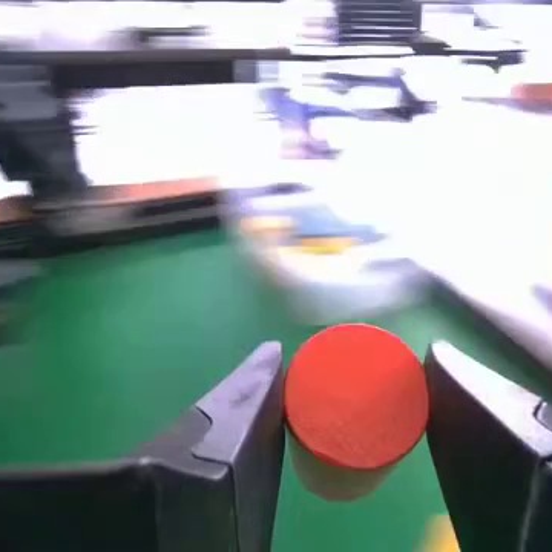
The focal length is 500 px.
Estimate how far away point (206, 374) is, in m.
0.410
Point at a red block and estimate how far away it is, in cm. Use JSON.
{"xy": [356, 402], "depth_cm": 9.8}
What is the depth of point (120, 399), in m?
0.383
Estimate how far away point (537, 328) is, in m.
0.479
